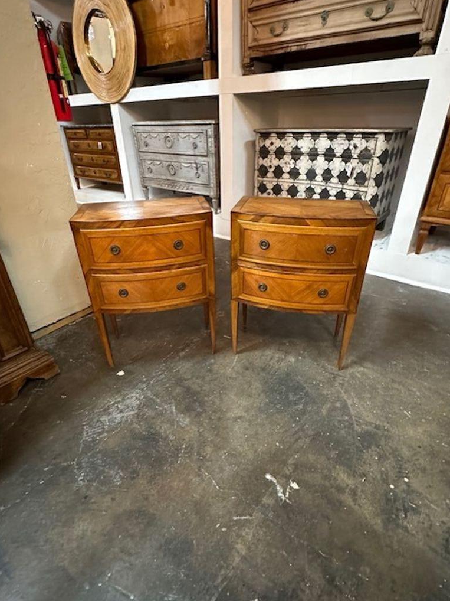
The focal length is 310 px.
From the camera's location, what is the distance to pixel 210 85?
2.35 meters

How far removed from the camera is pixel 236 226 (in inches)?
45.6

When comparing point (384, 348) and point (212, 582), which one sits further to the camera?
point (384, 348)

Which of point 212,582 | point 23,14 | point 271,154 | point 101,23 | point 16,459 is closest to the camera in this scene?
point 212,582

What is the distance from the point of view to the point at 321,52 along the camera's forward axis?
7.32ft

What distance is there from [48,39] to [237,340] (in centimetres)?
338

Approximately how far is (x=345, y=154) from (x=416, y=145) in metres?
0.42

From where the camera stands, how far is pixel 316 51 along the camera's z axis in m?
2.19

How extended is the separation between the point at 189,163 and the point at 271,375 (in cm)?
217

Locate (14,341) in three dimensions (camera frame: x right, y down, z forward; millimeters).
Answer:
(-877, 170, 1287)

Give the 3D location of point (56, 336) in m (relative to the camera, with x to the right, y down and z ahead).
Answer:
(-0.89, 0.19, 1.62)

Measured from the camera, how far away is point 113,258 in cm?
115

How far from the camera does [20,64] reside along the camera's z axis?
1274 mm

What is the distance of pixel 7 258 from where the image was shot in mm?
1419

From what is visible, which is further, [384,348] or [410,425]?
[384,348]

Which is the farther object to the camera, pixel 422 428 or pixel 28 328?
pixel 28 328

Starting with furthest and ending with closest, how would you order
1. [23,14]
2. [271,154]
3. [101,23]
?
[101,23], [271,154], [23,14]

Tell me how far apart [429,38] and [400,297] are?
135cm

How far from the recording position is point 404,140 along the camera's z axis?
2249 mm

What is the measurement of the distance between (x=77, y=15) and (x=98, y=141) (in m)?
1.09

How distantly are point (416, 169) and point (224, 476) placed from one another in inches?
74.5

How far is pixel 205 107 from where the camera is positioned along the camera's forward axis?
331 centimetres

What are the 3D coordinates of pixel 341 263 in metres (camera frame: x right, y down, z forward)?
(0.43, -0.14, 1.13)
